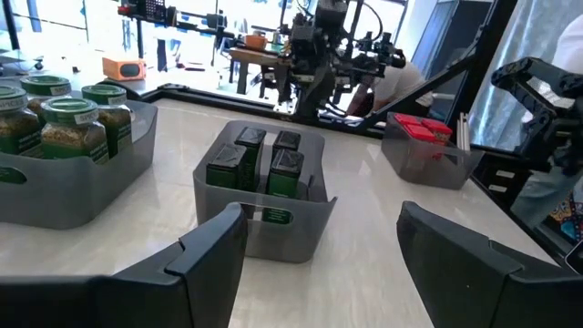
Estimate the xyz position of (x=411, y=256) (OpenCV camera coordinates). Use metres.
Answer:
(0.038, 0.029, 0.096)

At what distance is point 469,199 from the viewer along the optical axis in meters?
0.632

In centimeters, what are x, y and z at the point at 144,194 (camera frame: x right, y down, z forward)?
(-21.6, 3.9, 42.4)

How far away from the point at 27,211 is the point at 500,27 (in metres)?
1.101

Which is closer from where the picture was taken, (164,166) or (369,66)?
(164,166)

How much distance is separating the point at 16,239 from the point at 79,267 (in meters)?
0.085

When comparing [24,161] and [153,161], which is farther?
[153,161]

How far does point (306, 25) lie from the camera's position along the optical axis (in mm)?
536

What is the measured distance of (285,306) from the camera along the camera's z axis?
301 millimetres

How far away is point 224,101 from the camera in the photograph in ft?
2.993

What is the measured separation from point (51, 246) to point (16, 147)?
0.115 m

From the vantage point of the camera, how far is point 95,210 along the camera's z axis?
1.145 feet

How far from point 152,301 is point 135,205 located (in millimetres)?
398

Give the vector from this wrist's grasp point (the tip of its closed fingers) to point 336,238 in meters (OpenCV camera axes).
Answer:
(0.051, 0.083, 0.313)

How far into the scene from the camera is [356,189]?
582mm

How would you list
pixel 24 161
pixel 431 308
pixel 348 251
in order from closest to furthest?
pixel 431 308 → pixel 24 161 → pixel 348 251

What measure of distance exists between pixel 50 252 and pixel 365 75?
566 millimetres

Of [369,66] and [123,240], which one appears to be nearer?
[123,240]

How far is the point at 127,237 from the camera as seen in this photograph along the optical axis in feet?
1.120

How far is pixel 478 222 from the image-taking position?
54.6cm

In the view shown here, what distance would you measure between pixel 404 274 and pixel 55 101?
0.481m

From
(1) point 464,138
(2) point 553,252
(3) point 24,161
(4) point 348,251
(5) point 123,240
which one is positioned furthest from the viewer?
(1) point 464,138

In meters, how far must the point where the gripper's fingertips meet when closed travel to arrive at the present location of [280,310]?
0.226

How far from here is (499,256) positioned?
0.065m

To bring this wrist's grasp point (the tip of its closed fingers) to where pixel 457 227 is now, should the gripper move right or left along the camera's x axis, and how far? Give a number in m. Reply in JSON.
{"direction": "right", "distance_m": 0.036}

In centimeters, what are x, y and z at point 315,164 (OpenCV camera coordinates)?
(3.3, -0.4, 44.3)

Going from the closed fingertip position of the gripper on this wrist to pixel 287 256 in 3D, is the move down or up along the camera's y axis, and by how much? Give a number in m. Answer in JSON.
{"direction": "down", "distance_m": 0.086}
